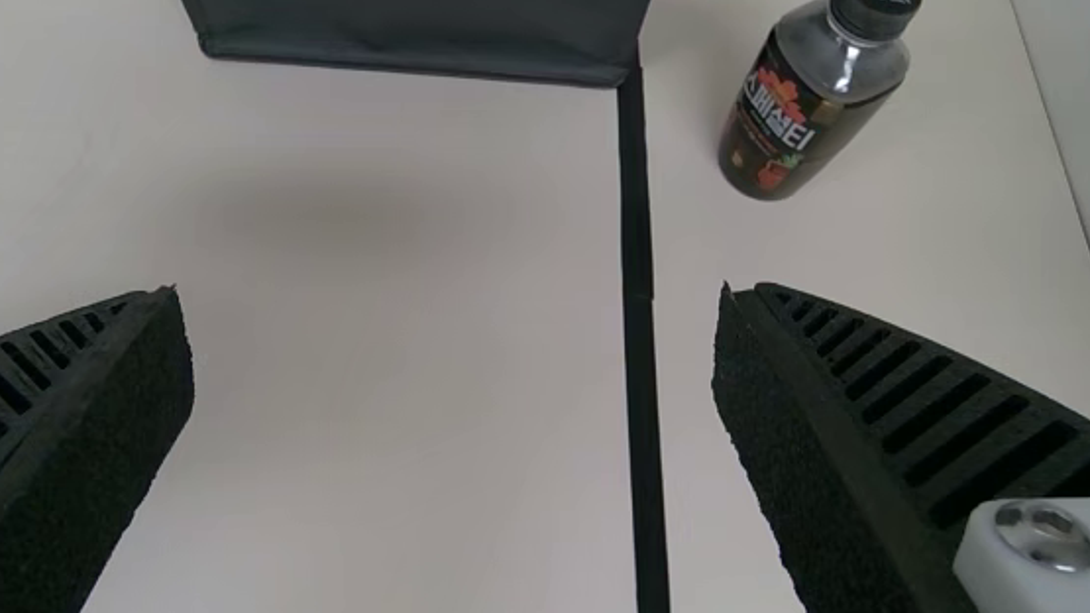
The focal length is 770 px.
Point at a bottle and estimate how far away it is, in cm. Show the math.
Position in the image: (831, 61)
Endpoints: (769, 31), (867, 119)
Apparent size = sqrt((867 - 769)**2 + (119 - 31)**2) = 132 px
Actual size ~ 7.1 cm
Depth = focal length * actual size / apparent size = 770 * 7.1 / 132 = 41.4 cm
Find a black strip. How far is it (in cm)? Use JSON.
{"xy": [631, 103], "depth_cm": 53.3}
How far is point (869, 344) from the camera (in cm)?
9.5
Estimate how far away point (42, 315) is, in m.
0.44
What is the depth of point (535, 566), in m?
0.40
